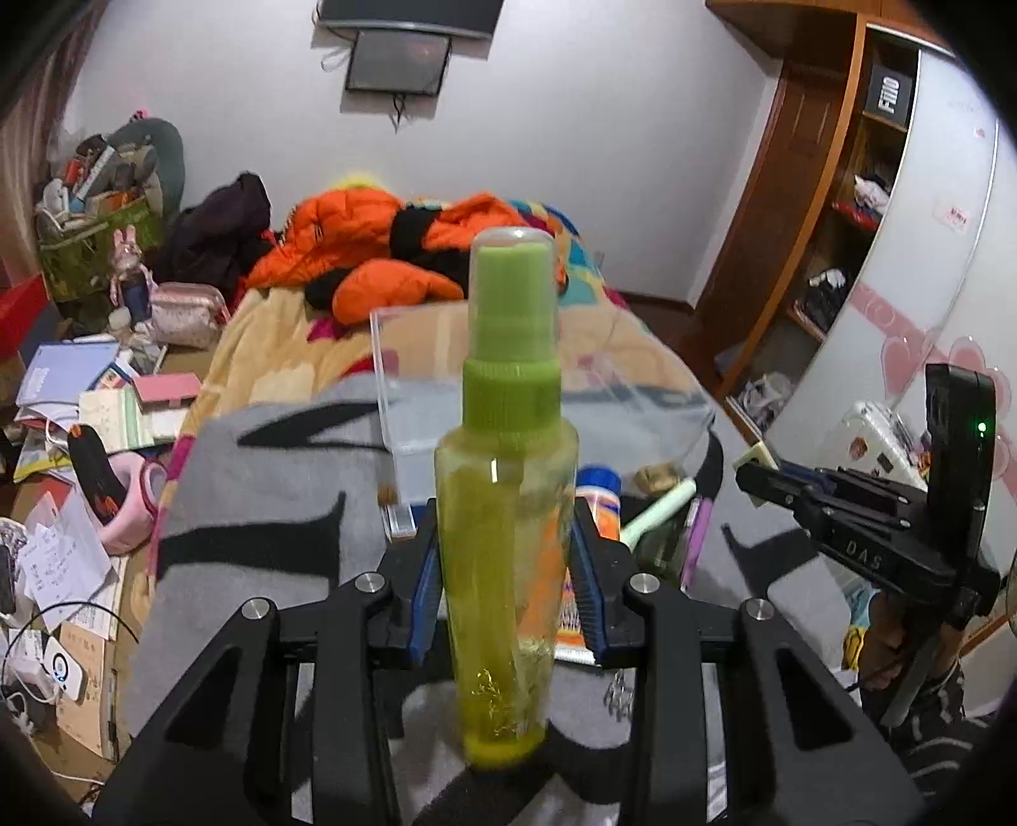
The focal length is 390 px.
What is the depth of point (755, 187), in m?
1.744
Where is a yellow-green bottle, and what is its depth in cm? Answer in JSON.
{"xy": [506, 469], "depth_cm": 8.0}
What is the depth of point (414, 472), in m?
0.226
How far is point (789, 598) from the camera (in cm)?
24.6
